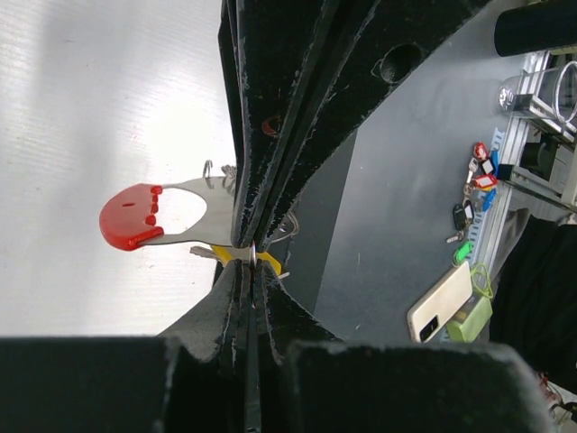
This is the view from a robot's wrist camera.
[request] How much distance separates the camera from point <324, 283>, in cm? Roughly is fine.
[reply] 51 centimeters
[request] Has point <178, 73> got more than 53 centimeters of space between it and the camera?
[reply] No
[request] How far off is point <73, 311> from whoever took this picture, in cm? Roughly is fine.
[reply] 32 centimeters
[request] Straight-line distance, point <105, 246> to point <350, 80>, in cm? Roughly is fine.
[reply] 30 centimeters
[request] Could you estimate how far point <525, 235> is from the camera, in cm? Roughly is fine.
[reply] 98 centimeters
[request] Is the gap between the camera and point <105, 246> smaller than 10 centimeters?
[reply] No
